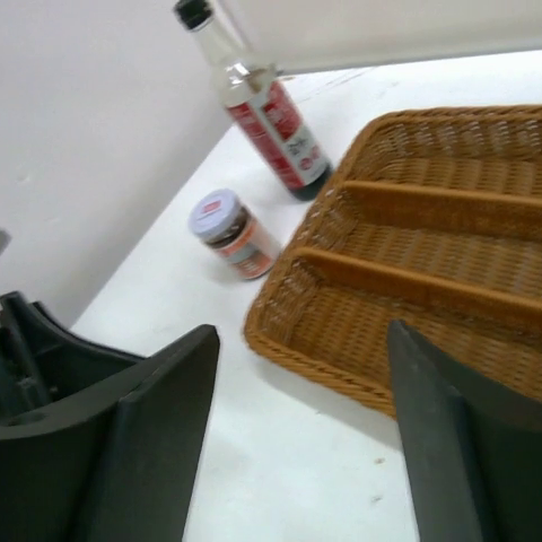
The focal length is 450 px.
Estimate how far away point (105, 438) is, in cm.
7.2
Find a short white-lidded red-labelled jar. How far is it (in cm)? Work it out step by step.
Position in the image: (220, 220)
Edge pixels: (217, 252), (253, 216)
Apparent span = √((253 - 217)² + (252 - 216)²) = 51 px
Actual span ≈ 5.5 cm
Depth = focal length · actual span / apparent span = 450 · 5.5 / 51 = 48.5 cm
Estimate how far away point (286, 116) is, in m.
0.48
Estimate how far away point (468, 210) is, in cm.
37.8
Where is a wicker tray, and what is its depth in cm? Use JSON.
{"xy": [509, 230], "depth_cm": 37.3}
